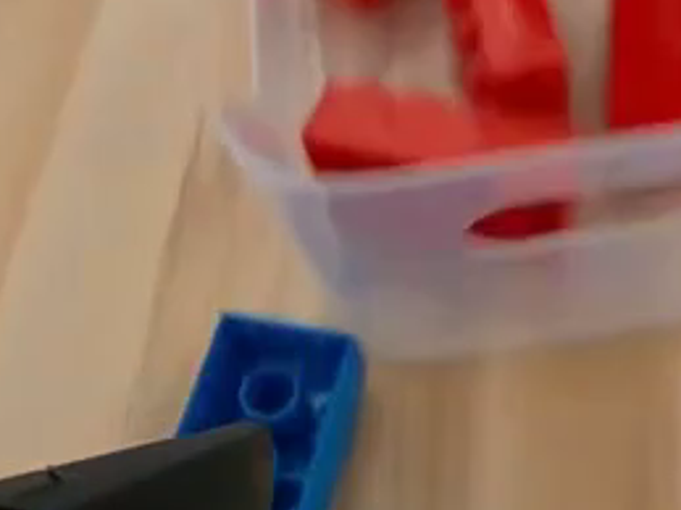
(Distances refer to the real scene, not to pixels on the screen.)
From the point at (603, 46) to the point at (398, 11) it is 6.5 cm.
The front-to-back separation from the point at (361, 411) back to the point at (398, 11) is 7.4 cm.
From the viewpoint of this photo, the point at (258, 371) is 19.0 cm away.
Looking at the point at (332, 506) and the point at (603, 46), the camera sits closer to the point at (332, 506).
